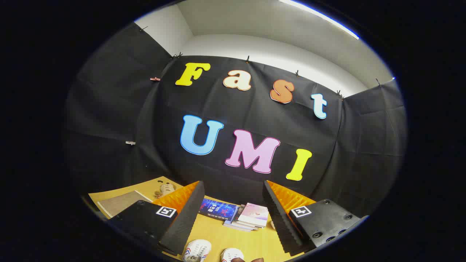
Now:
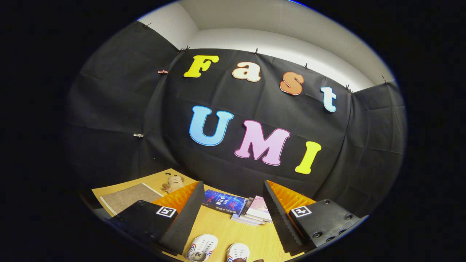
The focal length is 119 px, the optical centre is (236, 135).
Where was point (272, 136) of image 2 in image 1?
[262, 145]
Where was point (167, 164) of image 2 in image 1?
[159, 172]
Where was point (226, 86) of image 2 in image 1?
[217, 95]
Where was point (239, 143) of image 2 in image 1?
[229, 153]
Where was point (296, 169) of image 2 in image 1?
[287, 176]
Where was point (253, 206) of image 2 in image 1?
[245, 212]
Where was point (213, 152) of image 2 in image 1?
[204, 161]
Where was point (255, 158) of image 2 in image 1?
[246, 166]
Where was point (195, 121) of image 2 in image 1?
[186, 130]
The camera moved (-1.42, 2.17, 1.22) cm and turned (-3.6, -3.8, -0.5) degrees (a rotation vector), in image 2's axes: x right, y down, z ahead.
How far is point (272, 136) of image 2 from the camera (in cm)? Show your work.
In image 1: (262, 145)
Lens distortion: small
With the camera's turn undone = (262, 145) rotated by (3.6, 3.8, 0.5) degrees = (270, 138)
Shift in x = 270 - 272 = -2 px, too small to triangulate
Depth by eye ~ 86.0 cm
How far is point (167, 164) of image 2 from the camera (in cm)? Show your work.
In image 1: (159, 172)
Lens distortion: too large to triangulate
Depth by eye ~ 102.6 cm
